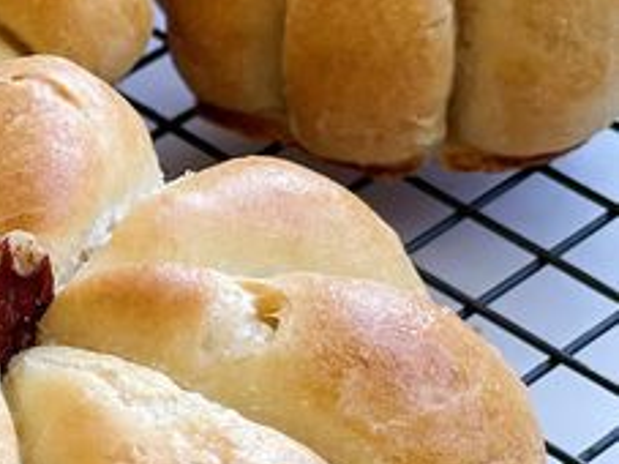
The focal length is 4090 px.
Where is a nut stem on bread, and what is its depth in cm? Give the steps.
Pixel: (6, 287)
Opposite edges: (4, 233), (6, 364)
Apparent span = sqrt((6 - 4)**2 + (364 - 233)**2) = 131 px
Real span ~ 1.4 cm
Depth = focal length * real span / apparent span = 4090 * 1.4 / 131 = 43.7 cm
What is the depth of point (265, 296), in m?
0.44
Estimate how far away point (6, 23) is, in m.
0.52
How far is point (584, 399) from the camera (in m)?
0.52
